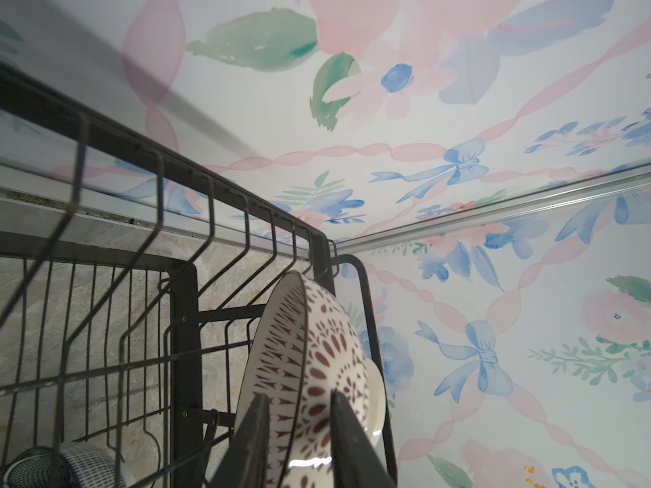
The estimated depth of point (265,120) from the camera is 264 millimetres.
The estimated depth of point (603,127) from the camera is 405 millimetres.
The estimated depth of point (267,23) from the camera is 178 millimetres.
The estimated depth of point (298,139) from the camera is 303 millimetres.
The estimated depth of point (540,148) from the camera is 436 millimetres.
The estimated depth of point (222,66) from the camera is 198 millimetres.
